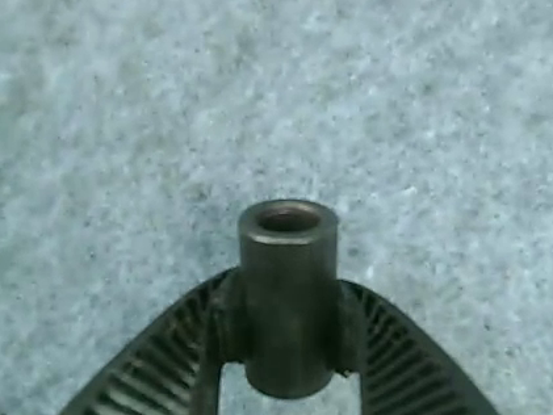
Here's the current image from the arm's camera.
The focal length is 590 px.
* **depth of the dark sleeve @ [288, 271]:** 10 cm.
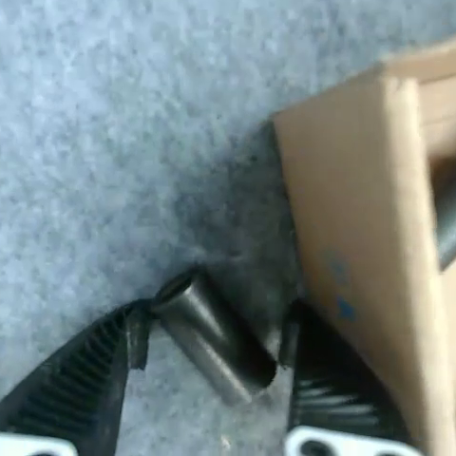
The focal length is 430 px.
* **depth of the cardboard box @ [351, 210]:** 8 cm.
